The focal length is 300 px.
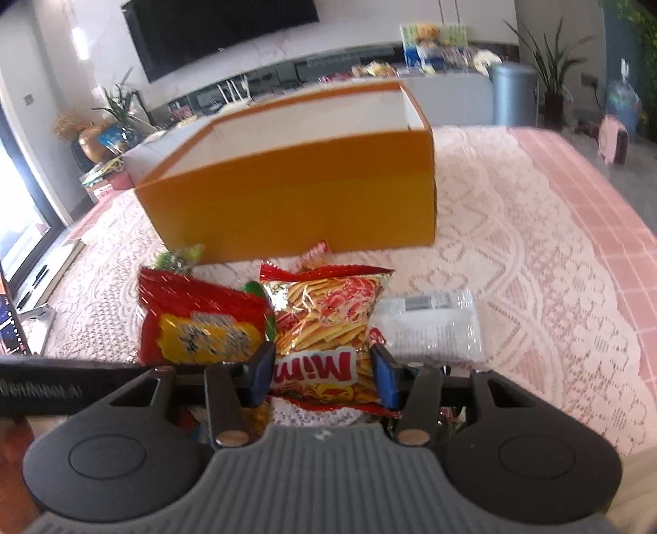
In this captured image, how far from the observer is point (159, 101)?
1686 millimetres

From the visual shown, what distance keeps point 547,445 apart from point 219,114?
6.211ft

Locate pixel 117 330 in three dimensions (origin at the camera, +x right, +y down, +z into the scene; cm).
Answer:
(-23.9, 6.2, 29.6)

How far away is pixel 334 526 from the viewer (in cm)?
3.4

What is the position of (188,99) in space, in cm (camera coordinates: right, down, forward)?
(-92.2, -120.6, 170.2)

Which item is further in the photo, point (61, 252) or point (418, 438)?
point (61, 252)

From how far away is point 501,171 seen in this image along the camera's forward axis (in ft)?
1.13

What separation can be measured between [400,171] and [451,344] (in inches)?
5.29

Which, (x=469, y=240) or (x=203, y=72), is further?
(x=203, y=72)

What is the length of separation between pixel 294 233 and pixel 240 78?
180.9 cm

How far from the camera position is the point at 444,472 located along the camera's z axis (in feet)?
0.15

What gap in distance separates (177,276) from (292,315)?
77 mm

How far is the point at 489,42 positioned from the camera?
1203 millimetres

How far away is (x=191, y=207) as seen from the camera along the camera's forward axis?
0.900 ft

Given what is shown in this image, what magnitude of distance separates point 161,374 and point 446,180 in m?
0.37

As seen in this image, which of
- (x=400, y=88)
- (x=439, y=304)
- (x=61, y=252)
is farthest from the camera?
(x=61, y=252)

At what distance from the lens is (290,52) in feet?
4.76

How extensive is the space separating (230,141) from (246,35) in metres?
1.47

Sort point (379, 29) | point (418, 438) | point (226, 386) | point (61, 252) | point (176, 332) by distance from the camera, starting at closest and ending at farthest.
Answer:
point (418, 438) < point (226, 386) < point (176, 332) < point (61, 252) < point (379, 29)

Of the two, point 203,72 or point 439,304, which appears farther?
point 203,72

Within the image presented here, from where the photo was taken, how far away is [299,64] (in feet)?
5.04

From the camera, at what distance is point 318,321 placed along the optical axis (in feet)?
0.43

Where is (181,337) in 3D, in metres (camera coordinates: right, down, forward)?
(-0.075, 0.032, 0.148)
